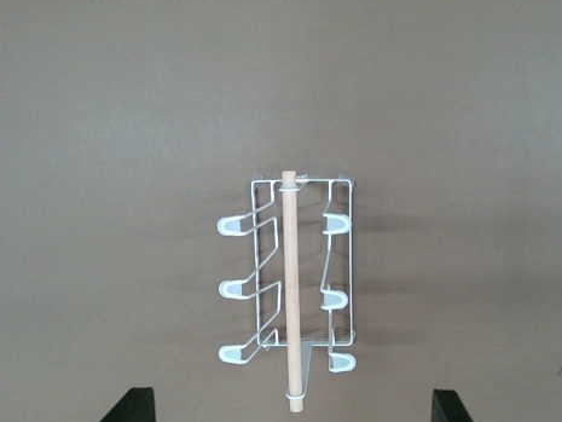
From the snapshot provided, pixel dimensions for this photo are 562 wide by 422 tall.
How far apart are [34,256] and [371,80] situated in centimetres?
52.1

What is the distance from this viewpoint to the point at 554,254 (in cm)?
59.3

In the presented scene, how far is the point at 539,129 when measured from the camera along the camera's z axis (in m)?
0.581

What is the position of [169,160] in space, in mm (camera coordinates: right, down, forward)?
(-147, -67, 645)

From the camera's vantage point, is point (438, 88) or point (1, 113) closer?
point (438, 88)

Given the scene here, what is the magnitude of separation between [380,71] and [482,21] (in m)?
0.141

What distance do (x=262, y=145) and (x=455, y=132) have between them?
0.822 feet

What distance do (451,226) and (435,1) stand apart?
28.4 cm

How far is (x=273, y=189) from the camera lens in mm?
627

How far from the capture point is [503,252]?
1.971ft

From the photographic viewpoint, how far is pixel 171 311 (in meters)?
0.666

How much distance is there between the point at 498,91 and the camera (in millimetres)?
584

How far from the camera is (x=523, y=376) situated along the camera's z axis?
2.012ft

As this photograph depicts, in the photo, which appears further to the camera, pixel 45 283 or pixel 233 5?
pixel 45 283

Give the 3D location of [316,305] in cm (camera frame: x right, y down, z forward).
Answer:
(4.9, 13.0, 63.9)

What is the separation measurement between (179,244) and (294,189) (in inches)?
10.27

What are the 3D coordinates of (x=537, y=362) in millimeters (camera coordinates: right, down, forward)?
(356, 210, 609)

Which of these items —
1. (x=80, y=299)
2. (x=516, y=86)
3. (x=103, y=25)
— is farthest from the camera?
(x=80, y=299)

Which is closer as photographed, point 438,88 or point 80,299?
point 438,88

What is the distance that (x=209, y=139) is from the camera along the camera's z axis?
0.635 m

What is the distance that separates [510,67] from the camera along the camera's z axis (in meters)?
0.579

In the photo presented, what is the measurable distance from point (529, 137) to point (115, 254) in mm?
577

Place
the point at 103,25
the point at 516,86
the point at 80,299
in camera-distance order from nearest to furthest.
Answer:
1. the point at 516,86
2. the point at 103,25
3. the point at 80,299
